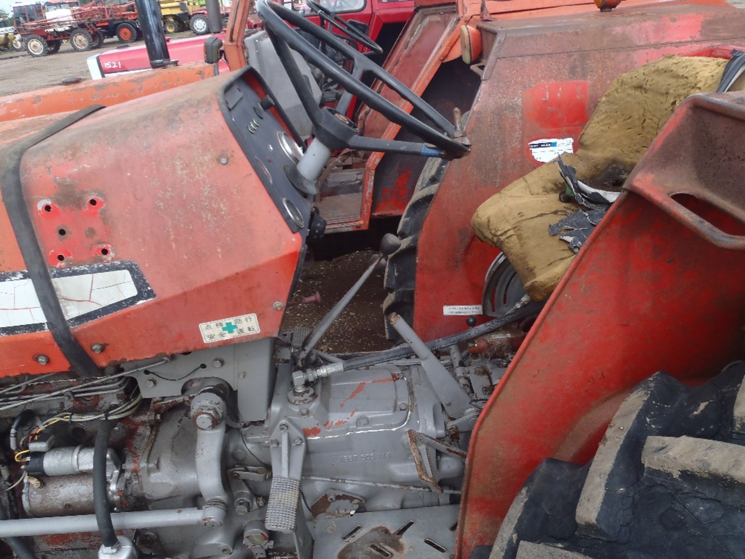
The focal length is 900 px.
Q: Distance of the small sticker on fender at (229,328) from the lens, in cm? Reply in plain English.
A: The distance between the lens and the small sticker on fender at (229,328) is 163.9 centimetres.
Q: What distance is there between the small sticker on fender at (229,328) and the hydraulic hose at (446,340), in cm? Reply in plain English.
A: The direct distance between the small sticker on fender at (229,328) and the hydraulic hose at (446,340) works out to 60.2 centimetres.
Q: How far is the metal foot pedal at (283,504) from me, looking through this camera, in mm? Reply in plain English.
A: Looking through the camera, the metal foot pedal at (283,504) is about 1734 millimetres away.
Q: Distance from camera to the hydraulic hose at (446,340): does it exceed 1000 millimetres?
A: yes
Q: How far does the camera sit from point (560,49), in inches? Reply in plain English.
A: The camera sees point (560,49) at a depth of 87.1 inches.
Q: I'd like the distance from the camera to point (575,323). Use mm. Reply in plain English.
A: Point (575,323) lies at roughly 1529 millimetres from the camera.
